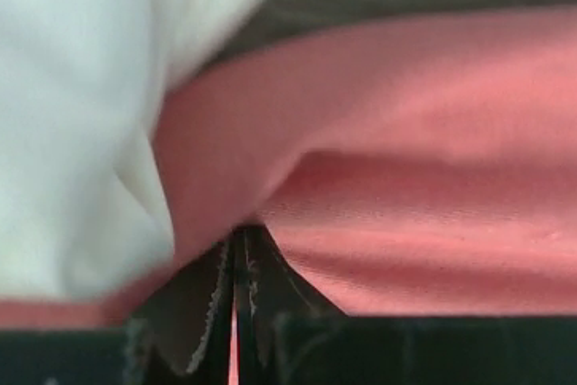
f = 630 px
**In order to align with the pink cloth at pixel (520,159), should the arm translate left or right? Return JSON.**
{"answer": "right"}

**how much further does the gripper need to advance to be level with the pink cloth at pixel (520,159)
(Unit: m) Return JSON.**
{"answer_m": 0.005}

